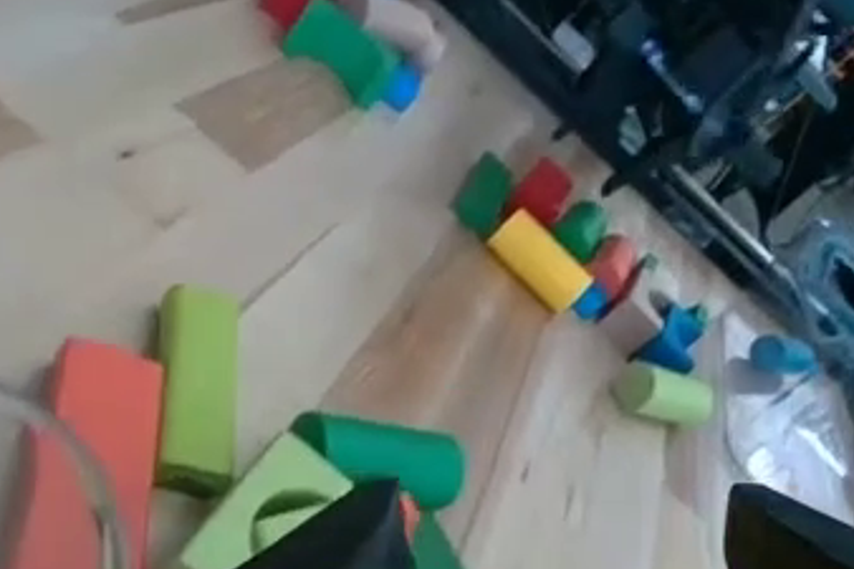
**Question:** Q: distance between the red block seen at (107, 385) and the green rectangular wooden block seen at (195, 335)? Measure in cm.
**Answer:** Around 4.2 cm, point to point.

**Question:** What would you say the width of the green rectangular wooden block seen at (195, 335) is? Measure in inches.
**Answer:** Something like 0.9 in.

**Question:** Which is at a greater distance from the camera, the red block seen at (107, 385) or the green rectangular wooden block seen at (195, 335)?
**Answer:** The green rectangular wooden block, it's more distant.

